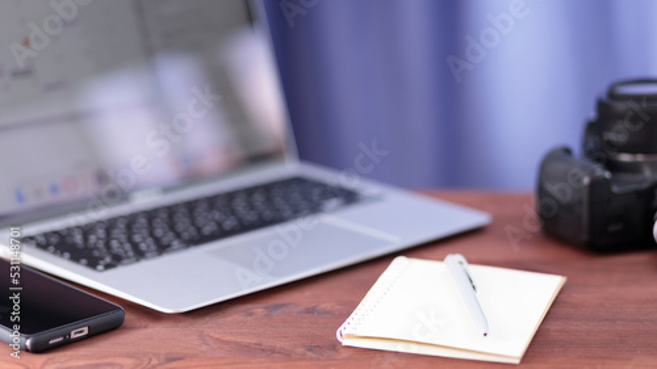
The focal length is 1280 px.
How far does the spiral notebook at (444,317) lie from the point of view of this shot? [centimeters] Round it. 73 cm.
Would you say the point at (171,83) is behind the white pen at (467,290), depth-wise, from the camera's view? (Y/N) Y.
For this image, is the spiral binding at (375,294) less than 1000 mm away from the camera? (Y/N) Y.
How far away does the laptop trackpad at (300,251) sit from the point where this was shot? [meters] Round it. 0.84 m.
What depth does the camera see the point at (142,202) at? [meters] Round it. 0.95 m.
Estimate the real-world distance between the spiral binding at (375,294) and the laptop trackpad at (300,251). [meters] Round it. 0.09 m.
